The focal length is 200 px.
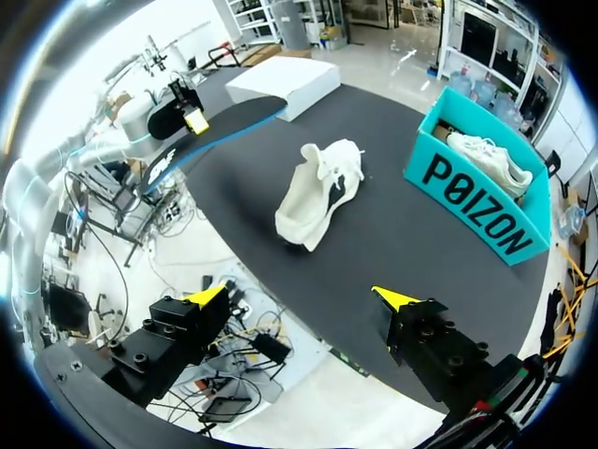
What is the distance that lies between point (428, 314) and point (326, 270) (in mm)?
340

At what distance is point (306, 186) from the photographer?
38.4 centimetres

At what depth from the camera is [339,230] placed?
424 millimetres

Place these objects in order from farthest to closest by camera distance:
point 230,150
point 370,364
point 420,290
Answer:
point 230,150, point 420,290, point 370,364

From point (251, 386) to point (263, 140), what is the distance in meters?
1.033

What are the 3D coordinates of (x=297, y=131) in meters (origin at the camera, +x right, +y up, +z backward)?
(-0.010, 0.276, -0.569)

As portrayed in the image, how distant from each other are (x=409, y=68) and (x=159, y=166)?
3194 mm

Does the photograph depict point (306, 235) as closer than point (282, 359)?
Yes

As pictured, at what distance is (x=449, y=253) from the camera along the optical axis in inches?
13.55

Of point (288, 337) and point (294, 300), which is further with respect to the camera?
point (288, 337)

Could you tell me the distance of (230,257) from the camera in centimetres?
130.0

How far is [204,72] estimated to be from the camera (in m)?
1.094

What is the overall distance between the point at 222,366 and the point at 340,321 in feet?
3.063

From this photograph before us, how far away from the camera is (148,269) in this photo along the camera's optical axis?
1.440m

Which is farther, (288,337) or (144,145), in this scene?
(288,337)

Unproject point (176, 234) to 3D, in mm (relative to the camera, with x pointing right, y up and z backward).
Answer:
(-1100, -119, -1499)

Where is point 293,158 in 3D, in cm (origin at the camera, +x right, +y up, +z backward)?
(-1.9, 17.1, -52.8)

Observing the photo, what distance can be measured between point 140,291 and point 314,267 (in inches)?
77.34

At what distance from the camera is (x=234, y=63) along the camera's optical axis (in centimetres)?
171.1

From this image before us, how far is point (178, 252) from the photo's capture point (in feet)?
4.676

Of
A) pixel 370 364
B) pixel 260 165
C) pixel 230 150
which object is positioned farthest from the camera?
pixel 230 150

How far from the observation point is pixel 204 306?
0.072 metres
